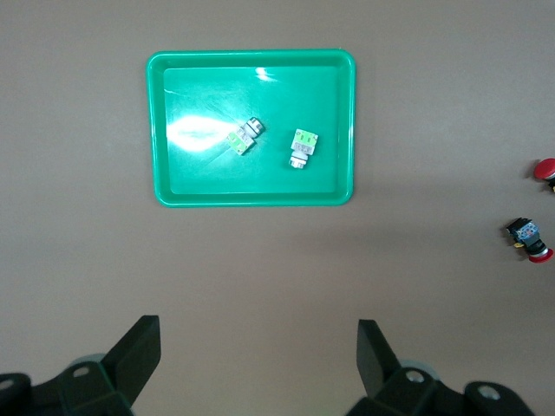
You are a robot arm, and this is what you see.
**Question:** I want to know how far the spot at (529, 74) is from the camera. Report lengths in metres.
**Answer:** The depth is 0.565m.

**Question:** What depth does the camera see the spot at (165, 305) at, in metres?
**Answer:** About 0.630m from the camera.

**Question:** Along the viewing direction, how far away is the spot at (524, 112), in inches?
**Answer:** About 22.7in from the camera.

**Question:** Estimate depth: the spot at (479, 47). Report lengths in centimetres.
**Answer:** That's 55.6cm.

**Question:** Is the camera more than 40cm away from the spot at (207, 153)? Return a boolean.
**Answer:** True

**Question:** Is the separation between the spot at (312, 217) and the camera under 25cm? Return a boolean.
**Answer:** False

